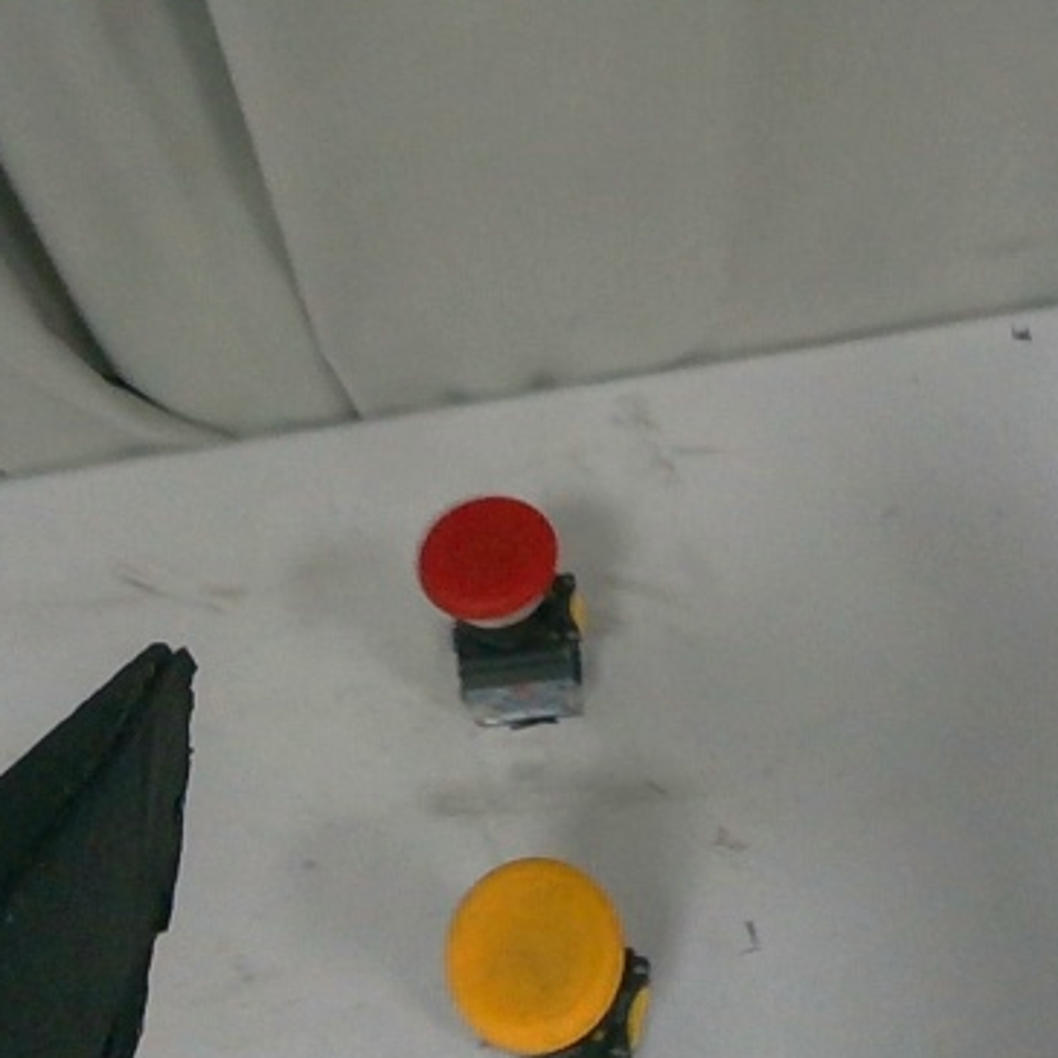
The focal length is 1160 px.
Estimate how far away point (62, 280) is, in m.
0.353
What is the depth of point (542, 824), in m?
0.340
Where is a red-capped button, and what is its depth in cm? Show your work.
Pixel: (492, 550)
Endpoints: (420, 559), (556, 559)
Apparent span = 556 - 420 = 136 px
True span ≈ 3.7 cm
Distance from the camera = focal length * true span / apparent span = 1160 * 3.7 / 136 = 31.6 cm
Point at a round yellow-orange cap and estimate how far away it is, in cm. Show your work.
Pixel: (536, 934)
Endpoints: (446, 956), (623, 956)
Apparent span = 623 - 446 = 177 px
True span ≈ 3.1 cm
Distance from the camera = focal length * true span / apparent span = 1160 * 3.1 / 177 = 20.3 cm
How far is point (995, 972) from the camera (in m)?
0.298
